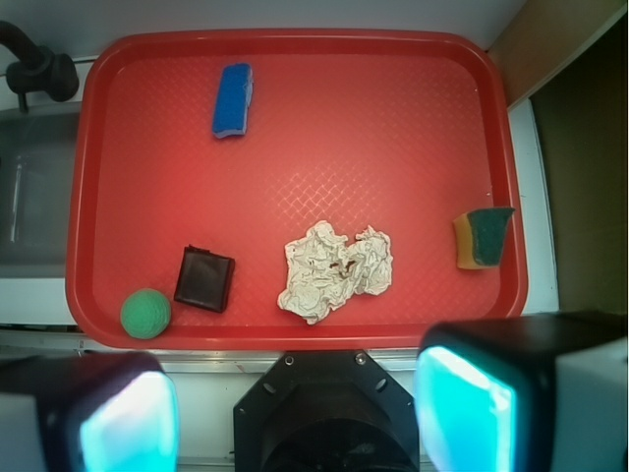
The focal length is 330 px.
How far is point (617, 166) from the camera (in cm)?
24.1
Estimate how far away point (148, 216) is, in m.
0.301
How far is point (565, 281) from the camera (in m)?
0.302
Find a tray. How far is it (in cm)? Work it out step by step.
Pixel: (295, 43)
Opposite edges: (73, 189), (516, 189)
Span in pixels = 516 - 73 = 443 px
True span ≈ 41.9 cm
Depth = focal length * true span / span in pixels = 330 * 41.9 / 443 = 31.2 cm
